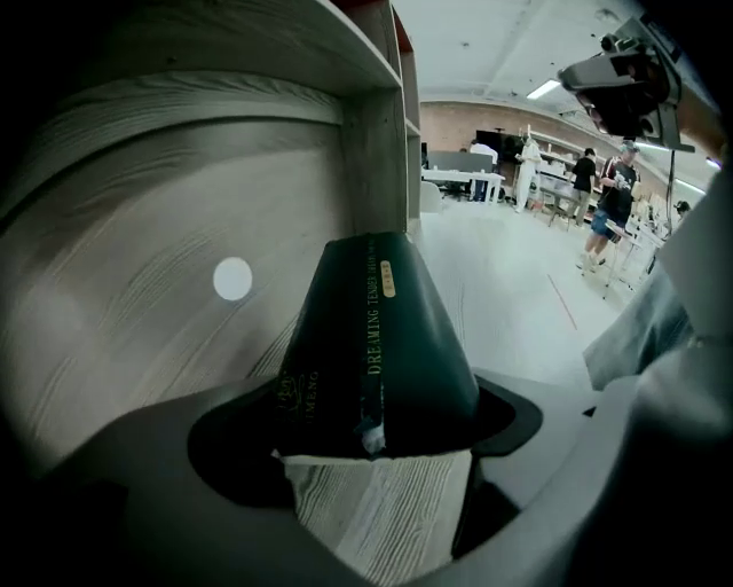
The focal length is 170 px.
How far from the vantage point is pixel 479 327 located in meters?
0.223

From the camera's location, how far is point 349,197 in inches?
14.33

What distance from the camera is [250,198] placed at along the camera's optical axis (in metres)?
0.164

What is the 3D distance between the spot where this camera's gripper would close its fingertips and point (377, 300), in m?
0.047

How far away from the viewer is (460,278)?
0.305 meters

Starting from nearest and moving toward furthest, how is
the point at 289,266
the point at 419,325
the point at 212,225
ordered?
the point at 419,325 → the point at 212,225 → the point at 289,266

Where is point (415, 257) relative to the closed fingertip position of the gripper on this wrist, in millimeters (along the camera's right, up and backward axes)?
(31, 81, -29)

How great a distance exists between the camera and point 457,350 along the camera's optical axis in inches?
3.62

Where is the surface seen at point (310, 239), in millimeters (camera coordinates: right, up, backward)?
(-100, 90, -285)

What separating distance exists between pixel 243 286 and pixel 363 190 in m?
0.299

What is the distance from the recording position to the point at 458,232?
478mm

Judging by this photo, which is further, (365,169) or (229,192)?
(365,169)

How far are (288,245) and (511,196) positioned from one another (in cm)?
568.2

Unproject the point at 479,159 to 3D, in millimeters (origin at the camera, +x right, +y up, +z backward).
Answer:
(1640, 1946, -1941)

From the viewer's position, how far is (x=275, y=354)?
0.225 metres

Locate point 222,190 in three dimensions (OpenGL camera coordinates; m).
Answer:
(-0.150, 0.103, -0.132)

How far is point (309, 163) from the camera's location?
9.17 inches

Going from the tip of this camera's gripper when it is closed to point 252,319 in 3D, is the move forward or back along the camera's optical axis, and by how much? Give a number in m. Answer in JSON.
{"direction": "forward", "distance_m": 0.093}

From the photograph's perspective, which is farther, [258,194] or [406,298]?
[258,194]

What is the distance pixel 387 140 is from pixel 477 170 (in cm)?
282.6

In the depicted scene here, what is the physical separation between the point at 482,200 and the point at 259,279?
4.659 m

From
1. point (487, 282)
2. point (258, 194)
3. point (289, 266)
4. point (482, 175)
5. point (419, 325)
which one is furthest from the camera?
point (482, 175)

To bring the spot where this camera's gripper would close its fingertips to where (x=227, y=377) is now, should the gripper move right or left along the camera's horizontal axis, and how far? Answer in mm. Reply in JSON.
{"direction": "left", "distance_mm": 188}

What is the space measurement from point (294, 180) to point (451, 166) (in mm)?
2864

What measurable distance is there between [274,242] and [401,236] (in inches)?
6.71

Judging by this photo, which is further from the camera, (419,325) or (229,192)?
(229,192)

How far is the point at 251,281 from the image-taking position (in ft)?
0.634
